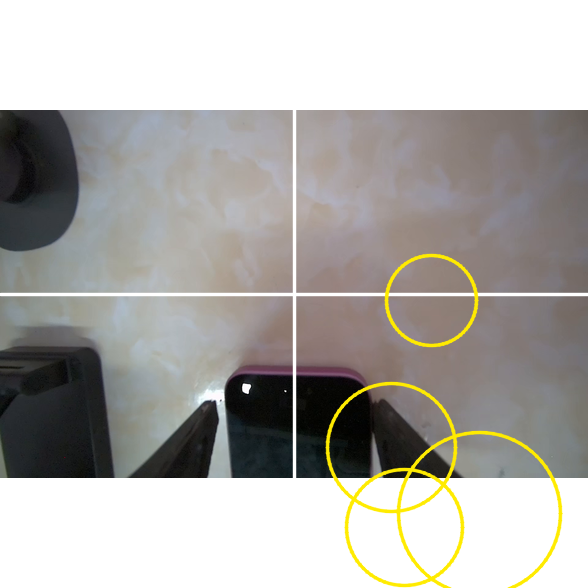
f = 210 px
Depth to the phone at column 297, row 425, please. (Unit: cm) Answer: 9.9
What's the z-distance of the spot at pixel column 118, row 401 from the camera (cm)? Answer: 12.4
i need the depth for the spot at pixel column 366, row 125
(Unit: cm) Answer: 9.3
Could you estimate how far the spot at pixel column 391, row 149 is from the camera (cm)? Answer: 9.2
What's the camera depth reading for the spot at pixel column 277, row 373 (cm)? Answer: 9.7
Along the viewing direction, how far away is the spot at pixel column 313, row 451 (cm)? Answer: 9.9
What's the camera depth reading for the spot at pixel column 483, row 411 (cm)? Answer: 9.5
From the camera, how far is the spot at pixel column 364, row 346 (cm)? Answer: 10.1
